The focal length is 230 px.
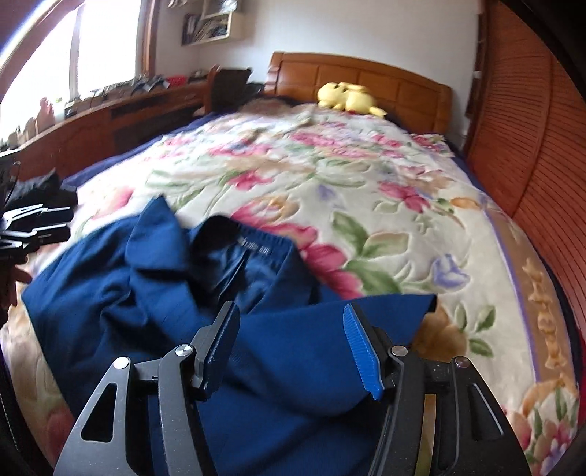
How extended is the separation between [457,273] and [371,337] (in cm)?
25.2

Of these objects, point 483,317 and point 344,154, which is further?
point 344,154

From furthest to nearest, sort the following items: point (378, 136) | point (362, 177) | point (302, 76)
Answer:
point (302, 76) → point (378, 136) → point (362, 177)

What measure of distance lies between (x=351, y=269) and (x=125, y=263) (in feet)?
0.85

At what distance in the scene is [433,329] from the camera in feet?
0.61

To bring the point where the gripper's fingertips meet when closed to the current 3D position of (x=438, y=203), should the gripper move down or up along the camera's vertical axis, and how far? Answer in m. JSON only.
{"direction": "up", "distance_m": 0.129}

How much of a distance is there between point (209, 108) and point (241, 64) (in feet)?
2.29

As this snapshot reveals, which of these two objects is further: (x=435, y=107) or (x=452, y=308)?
(x=435, y=107)

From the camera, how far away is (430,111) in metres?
1.11

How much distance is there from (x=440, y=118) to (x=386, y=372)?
1674 mm

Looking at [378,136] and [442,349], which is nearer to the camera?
[442,349]

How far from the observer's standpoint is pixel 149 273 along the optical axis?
197 mm

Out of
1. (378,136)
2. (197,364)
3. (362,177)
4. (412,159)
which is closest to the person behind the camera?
(197,364)

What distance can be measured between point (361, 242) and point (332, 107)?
1185 millimetres

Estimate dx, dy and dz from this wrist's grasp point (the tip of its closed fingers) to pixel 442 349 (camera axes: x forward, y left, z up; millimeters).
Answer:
(40, -139, -59)

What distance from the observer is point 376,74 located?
1102 mm

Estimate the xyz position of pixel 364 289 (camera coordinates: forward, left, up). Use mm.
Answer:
(231, -74, -43)

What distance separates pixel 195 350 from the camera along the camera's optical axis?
0.223 ft

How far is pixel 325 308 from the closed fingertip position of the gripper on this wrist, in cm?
4.7

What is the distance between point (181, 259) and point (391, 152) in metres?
0.74

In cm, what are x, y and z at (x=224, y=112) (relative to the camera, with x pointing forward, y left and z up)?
(104.4, 37.7, 73.5)

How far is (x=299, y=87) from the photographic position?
1.27 m

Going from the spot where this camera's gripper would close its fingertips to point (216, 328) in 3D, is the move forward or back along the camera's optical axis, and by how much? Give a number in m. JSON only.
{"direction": "back", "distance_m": 0.046}

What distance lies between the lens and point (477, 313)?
0.643 feet

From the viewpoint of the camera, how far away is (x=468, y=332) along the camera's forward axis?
17.9 cm

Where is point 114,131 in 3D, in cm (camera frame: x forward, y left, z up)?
(84.7, 99.3, 64.8)

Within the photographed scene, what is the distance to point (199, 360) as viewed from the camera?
0.210 feet
